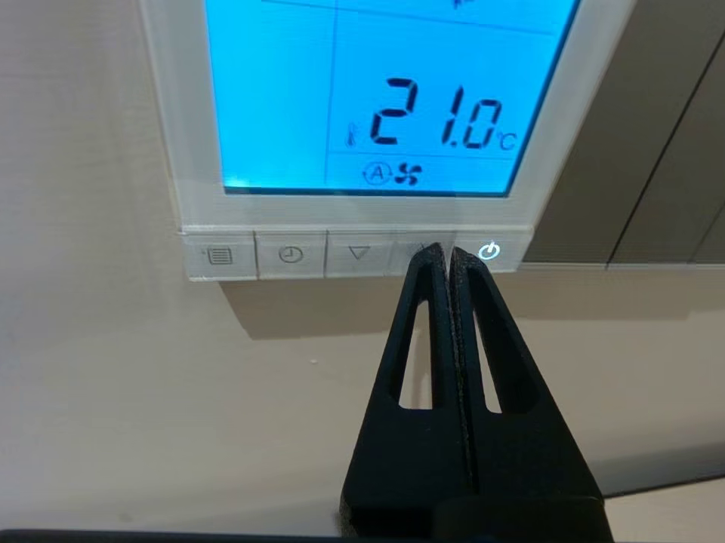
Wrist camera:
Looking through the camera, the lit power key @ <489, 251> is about 12.9 cm away.
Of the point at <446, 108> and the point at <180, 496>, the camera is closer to the point at <446, 108>.
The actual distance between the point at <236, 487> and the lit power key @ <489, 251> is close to 17.4 cm.
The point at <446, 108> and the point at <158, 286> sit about 9.4 cm from each other.
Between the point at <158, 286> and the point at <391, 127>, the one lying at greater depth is the point at <158, 286>.
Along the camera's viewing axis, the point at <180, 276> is 14.2 cm out.
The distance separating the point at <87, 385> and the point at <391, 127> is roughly 13.4 cm.
